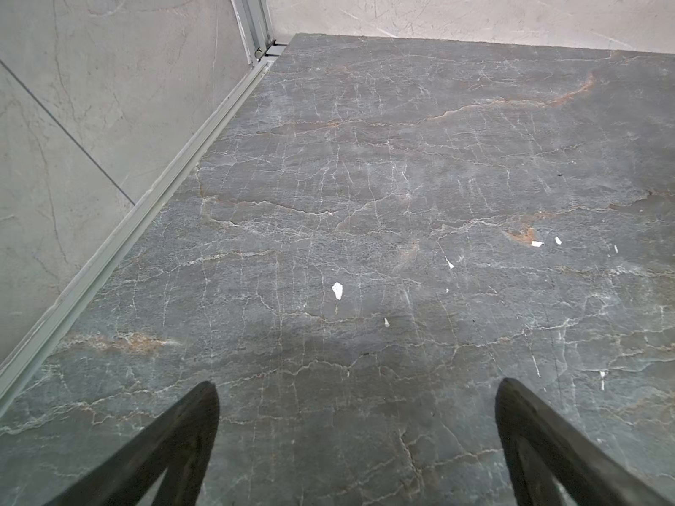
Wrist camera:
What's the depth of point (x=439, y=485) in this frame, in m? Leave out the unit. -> 0.121
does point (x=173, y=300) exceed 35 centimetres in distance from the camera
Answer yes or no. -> no
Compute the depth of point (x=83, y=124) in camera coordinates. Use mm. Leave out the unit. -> 241
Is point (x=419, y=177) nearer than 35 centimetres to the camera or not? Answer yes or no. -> yes
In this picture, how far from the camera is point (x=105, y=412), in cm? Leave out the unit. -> 15.4
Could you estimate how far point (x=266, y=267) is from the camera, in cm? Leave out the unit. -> 19.0
